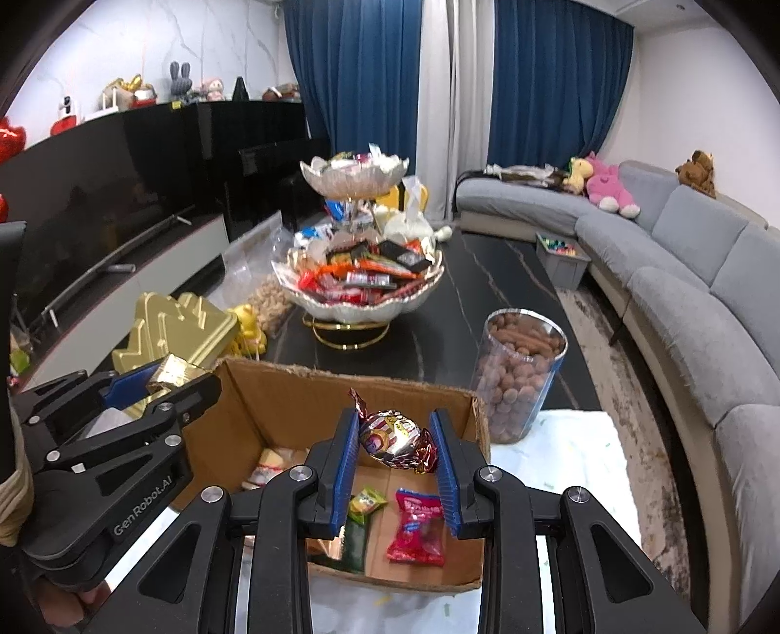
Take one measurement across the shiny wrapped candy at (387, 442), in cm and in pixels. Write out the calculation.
Physical size ≈ 2.1 cm
Opposite edges: (378, 462), (401, 413)
Size in the image = √((401 − 378)² + (462 − 413)²) = 54 px
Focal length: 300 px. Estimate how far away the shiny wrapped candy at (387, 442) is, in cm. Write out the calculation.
Depth = focal length × physical size / size in the image = 300 × 2.1 / 54 = 11.7 cm
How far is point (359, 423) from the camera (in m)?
0.113
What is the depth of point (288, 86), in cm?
178.7
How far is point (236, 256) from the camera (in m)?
0.454
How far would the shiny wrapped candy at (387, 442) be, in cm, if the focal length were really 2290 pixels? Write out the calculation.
Depth = focal length × physical size / size in the image = 2290 × 2.1 / 54 = 89.1 cm
